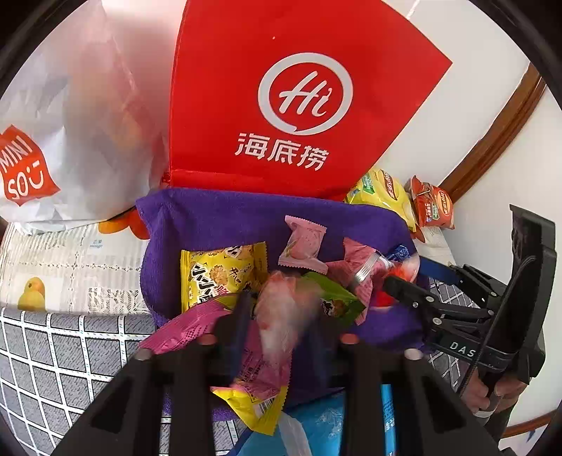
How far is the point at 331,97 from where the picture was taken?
0.505ft

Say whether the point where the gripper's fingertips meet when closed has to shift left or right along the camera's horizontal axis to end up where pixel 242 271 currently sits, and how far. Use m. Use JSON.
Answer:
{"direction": "left", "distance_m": 0.026}

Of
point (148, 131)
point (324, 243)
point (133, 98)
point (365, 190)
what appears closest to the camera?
point (133, 98)

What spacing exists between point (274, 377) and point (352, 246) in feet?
0.581

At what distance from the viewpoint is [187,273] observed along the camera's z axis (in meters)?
0.179

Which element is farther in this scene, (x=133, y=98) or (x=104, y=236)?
(x=104, y=236)

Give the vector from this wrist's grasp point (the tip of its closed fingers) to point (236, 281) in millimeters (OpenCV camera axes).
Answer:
(-31, -5, 31)

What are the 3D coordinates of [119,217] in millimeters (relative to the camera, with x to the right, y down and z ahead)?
(-181, -30, 199)

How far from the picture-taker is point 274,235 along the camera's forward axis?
249mm

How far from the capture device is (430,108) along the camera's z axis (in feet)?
0.888

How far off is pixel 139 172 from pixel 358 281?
250 mm

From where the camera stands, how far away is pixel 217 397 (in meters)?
0.123

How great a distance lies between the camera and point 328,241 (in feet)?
0.894

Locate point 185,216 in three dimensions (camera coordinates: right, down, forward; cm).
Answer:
(-9.2, -2.7, 20.5)

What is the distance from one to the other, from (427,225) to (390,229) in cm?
21.1

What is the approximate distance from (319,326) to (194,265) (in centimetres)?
13.0

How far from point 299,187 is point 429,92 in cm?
18.9

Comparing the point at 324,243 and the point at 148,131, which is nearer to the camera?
the point at 148,131

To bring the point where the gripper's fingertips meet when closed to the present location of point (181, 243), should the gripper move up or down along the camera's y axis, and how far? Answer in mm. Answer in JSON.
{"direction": "up", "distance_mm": 34}

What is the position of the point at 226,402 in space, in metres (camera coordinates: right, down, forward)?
(-0.036, 0.114, 0.121)

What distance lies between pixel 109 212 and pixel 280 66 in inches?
8.57

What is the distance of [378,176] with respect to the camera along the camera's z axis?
1.116 feet

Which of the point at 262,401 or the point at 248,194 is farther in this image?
the point at 248,194

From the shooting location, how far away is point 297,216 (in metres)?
0.261

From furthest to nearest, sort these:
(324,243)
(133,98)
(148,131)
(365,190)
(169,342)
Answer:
(365,190)
(324,243)
(148,131)
(133,98)
(169,342)

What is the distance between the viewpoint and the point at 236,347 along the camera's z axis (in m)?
0.073

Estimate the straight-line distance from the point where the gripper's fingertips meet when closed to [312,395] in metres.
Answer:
0.095
